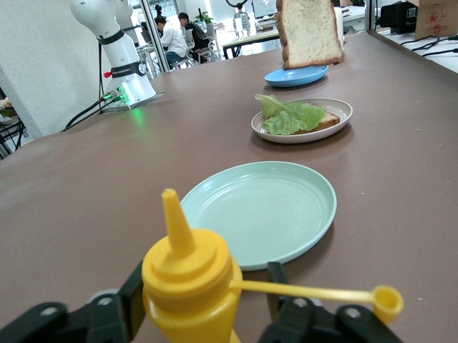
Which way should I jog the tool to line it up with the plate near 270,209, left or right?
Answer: right
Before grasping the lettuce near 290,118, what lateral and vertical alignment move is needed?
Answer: 4.9 inches to the right / 4.7 inches up
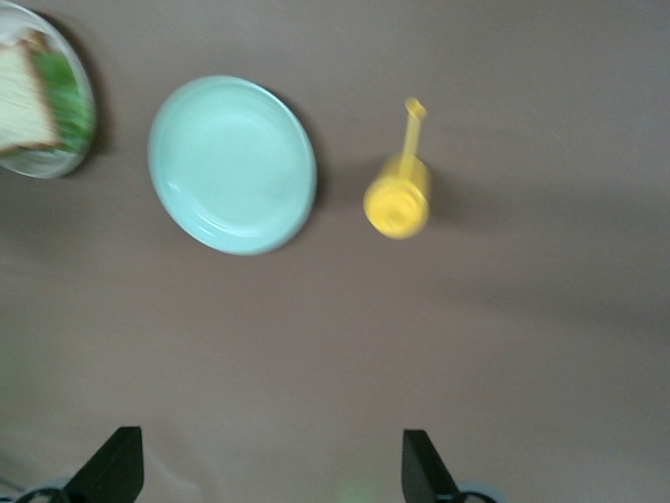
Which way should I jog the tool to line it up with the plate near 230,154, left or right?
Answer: left
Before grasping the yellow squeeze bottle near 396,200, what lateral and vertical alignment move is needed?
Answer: 3.3 inches to the right / 3.9 inches up
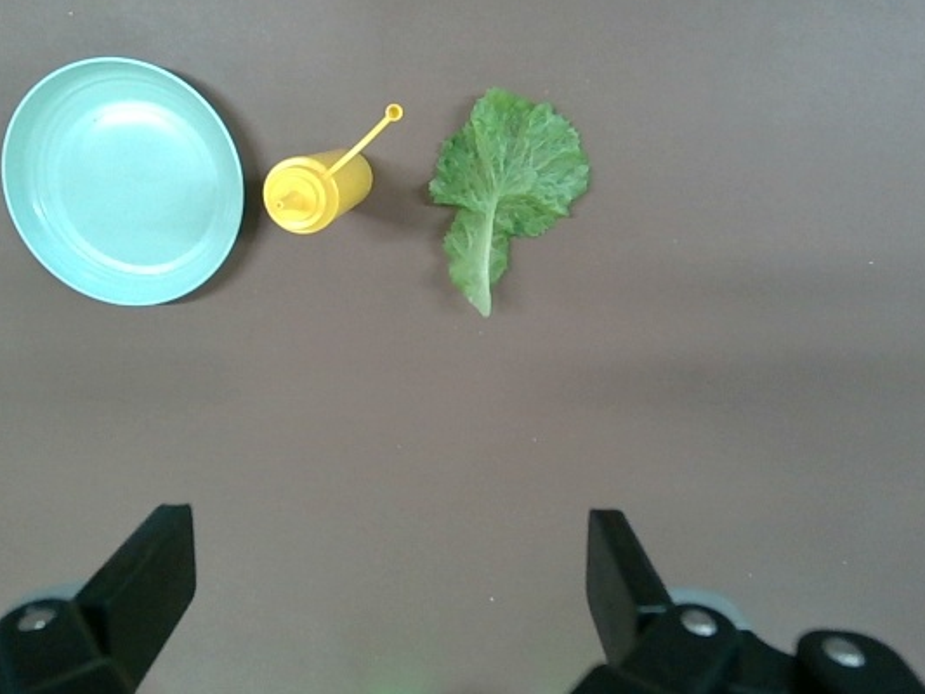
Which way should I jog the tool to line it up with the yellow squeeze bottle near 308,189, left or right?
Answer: left
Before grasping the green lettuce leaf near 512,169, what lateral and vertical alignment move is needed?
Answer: 2.7 inches to the right / 4.1 inches up
